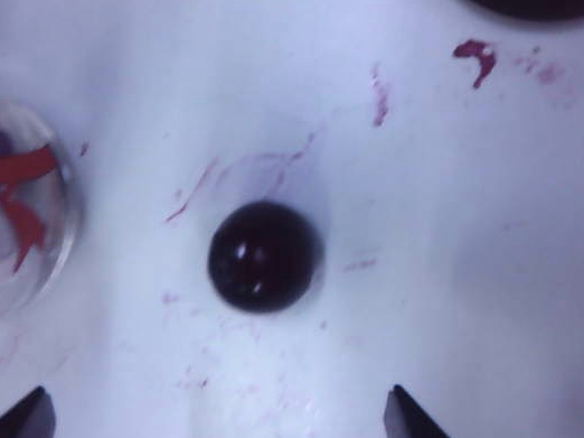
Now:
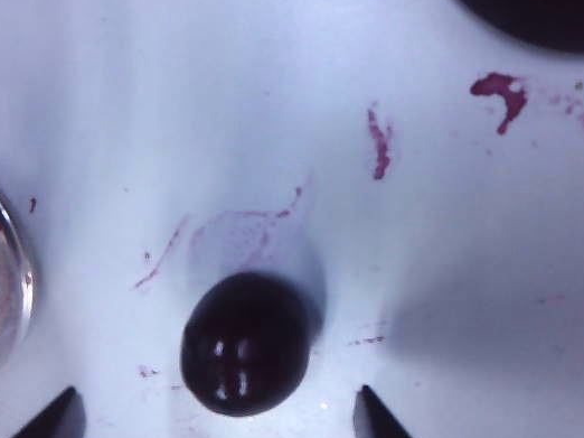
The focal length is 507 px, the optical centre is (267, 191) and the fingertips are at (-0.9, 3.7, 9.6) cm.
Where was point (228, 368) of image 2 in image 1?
[247, 270]
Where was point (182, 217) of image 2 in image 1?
[211, 160]
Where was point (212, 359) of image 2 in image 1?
[235, 261]
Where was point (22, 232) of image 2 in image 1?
[72, 173]
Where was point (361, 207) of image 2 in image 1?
[362, 149]
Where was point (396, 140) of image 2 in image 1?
[393, 94]
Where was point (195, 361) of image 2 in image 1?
[221, 261]
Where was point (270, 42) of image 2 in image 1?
[293, 17]
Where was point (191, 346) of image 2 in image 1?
[218, 249]
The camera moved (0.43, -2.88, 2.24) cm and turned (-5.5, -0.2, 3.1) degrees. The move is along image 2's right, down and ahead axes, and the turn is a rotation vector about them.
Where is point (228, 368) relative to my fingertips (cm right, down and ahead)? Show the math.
In image 1: (247, 270)
Lens distortion: small
With the camera's turn undone = (247, 270) rotated by (5.5, 0.2, -3.1) degrees = (252, 222)
Disparity in y = 222 − 368 = -146 px
Pixels from centre = 222 − 191 = 31 px
Depth = (focal length × move down − pixels from centre × move ahead) / disparity = (507 × (-2.88) − 31 × 2.24) / (-146) = (-1460.16 − 69.44) / (-146) = -1529.6 / (-146) = 10.5 cm
Right of the camera = (x − centre x) × depth / focal length = (228 − 267) × 10.5 / 507 = -0.8 cm
Down from the camera = (y − centre y) × depth / focal length = (368 − 191) × 10.5 / 507 = 3.7 cm
From the fingertips = (right, down, depth) − fingertips = (-0.8, 3.7, 10.5) − (-0.9, 3.7, 9.6) = (0.1, 0.0, 0.9) cm
Between the fingers? maybe
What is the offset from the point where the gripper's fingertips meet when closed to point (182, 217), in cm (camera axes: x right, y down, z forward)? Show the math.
In image 1: (211, 160)
Lens distortion: small
With the camera's turn undone = (211, 160) rotated by (5.5, 0.2, -3.1) degrees = (209, 114)
Disparity in y = 114 − 217 = -103 px
Pixels from centre = 114 − 191 = -77 px
Depth = (focal length × move down − pixels from centre × move ahead) / disparity = (507 × (-2.88) − (-77) × 2.24) / (-103) = (-1460.16 − (-172.48)) / (-103) = -1287.68 / (-103) = 12.5 cm
Right of the camera = (x − centre x) × depth / focal length = (182 − 267) × 12.5 / 507 = -2.1 cm
Down from the camera = (y − centre y) × depth / focal length = (217 − 191) × 12.5 / 507 = 0.6 cm
From the fingertips = (right, down, depth) − fingertips = (-2.1, 0.6, 12.5) − (-0.9, 3.7, 9.6) = (-1.2, -3.1, 2.9) cm
Between the fingers? no
